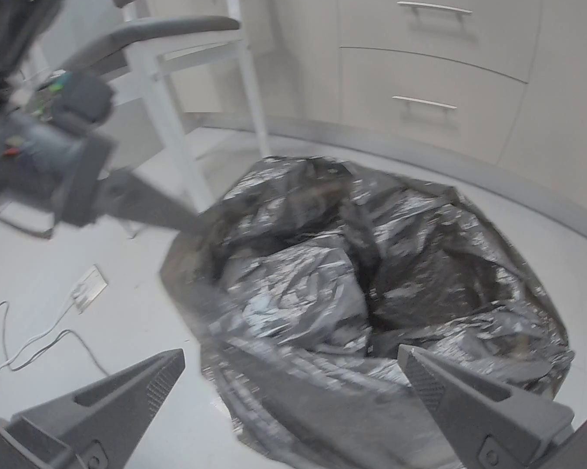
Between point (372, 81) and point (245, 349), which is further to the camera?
point (372, 81)

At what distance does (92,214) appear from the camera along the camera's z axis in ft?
0.296

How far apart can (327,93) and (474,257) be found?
612 mm

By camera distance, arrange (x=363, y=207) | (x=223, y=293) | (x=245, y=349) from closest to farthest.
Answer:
(x=245, y=349)
(x=223, y=293)
(x=363, y=207)

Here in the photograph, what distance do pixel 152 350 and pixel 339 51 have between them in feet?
2.661

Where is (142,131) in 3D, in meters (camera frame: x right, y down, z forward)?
(-0.660, -0.458, 0.821)

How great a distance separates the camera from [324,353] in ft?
0.372

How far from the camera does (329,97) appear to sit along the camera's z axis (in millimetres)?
596

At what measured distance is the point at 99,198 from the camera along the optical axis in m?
0.090

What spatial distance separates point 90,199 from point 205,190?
31.2cm

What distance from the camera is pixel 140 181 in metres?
0.102

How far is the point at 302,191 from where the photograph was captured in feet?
0.624

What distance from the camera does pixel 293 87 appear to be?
629 millimetres

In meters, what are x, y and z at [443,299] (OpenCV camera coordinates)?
(0.138, 0.059, 0.180)

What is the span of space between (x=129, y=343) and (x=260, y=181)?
44.6 centimetres

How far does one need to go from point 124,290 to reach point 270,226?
49.7cm

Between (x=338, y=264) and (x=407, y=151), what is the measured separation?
2.173ft

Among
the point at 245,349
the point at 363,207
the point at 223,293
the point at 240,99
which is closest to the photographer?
the point at 245,349

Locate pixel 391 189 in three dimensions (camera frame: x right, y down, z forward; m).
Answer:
(0.084, -0.038, 0.183)

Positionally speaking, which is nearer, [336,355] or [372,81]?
[336,355]

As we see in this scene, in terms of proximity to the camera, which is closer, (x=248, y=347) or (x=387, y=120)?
(x=248, y=347)

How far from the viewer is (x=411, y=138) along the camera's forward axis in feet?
1.820

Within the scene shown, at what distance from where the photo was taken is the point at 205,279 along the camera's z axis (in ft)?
0.455
